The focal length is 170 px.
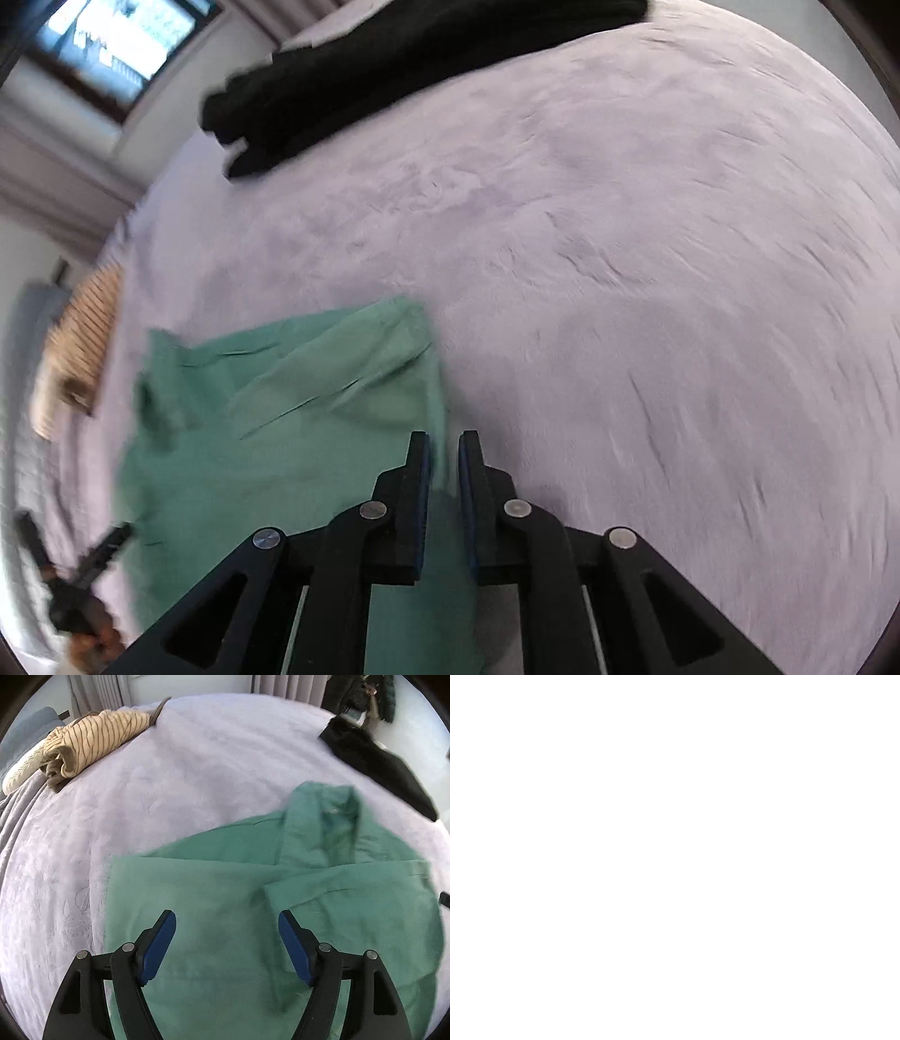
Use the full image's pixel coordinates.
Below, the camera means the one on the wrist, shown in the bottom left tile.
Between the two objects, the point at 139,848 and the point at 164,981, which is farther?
the point at 139,848

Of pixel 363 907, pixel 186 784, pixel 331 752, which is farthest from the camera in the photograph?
pixel 331 752

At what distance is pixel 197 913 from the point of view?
0.135 m

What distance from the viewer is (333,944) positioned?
0.414 ft

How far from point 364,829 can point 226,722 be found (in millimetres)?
392

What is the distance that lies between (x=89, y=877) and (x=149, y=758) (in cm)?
23.1

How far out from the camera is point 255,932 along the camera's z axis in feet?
0.429

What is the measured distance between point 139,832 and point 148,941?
0.135 m

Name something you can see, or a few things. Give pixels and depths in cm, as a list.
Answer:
- bed (197, 773): 21.5 cm

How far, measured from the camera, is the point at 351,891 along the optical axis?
144 mm

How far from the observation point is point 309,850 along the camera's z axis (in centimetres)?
15.5

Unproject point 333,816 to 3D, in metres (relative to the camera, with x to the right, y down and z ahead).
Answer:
(0.128, -0.060, 0.176)

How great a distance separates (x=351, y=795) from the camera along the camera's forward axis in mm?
168

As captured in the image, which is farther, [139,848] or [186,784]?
[186,784]

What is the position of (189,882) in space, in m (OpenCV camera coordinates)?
(-0.032, 0.014, 0.143)

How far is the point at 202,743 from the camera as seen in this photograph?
259 millimetres

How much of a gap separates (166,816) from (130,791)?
3.72 inches

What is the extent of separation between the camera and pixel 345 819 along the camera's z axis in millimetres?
173
